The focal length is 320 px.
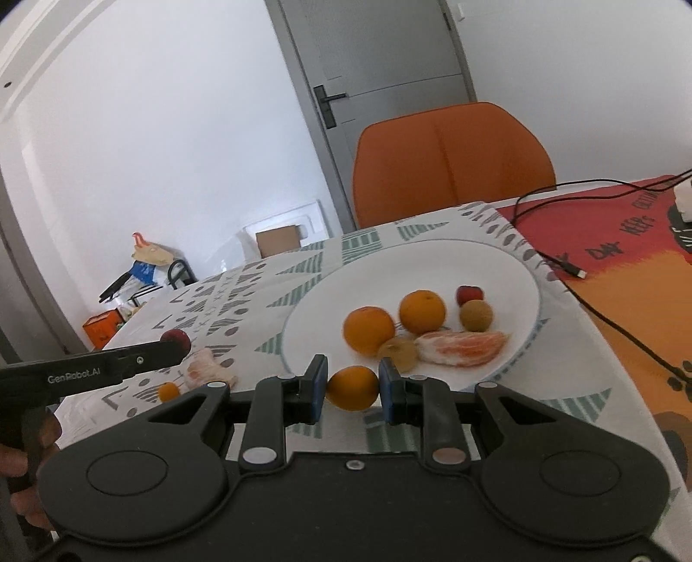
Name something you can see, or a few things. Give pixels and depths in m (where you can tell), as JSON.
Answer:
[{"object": "red fruit", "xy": [469, 294], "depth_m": 0.252}, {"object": "small orange", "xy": [353, 387], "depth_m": 0.122}, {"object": "red-orange mat", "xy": [627, 242], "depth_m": 0.278}, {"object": "tiny orange", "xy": [169, 391]}]

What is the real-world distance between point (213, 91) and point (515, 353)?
1823mm

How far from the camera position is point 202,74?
131.3cm

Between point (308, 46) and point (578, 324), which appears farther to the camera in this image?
point (308, 46)

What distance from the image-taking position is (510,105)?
1086 millimetres

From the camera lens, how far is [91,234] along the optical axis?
1710 mm

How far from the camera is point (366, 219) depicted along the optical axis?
0.669 meters

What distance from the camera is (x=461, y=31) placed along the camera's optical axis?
116.6 cm

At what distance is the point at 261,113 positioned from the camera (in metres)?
1.447

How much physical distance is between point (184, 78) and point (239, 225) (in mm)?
939

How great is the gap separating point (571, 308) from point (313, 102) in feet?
5.175

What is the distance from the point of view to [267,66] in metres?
1.322

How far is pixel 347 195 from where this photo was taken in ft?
5.447

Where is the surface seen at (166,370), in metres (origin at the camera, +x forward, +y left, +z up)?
(0.330, 0.226, -0.101)

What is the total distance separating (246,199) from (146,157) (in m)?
0.712

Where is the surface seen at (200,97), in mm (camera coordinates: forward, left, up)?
(1378, 837, 1018)

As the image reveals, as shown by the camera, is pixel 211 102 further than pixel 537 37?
Yes

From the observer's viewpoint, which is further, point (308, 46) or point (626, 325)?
point (308, 46)
